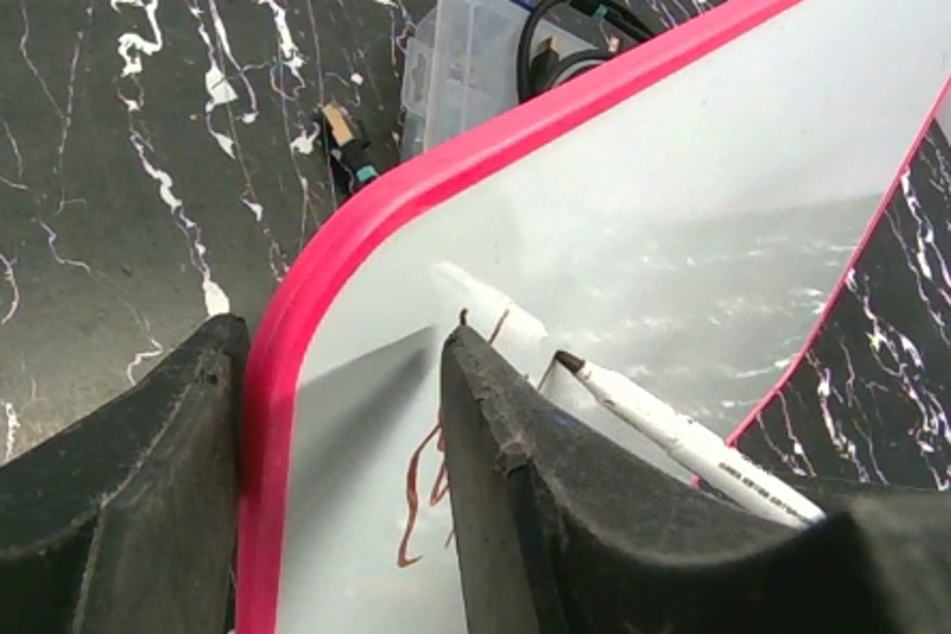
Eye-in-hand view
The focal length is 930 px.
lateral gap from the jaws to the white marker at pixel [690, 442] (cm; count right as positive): 8
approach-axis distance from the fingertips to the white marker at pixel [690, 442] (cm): 1
